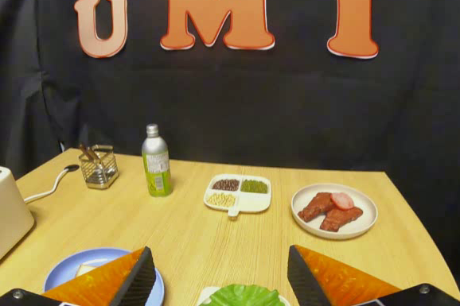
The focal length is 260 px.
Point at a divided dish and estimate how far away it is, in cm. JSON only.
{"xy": [238, 194], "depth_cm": 62.8}
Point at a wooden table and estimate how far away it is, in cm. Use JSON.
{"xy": [184, 230], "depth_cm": 51.9}
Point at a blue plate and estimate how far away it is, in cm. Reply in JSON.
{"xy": [80, 265], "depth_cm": 36.1}
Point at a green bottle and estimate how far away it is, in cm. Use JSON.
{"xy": [156, 162], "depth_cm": 60.2}
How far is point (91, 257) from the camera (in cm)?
38.0
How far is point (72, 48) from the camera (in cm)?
93.8
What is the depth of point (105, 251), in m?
0.395
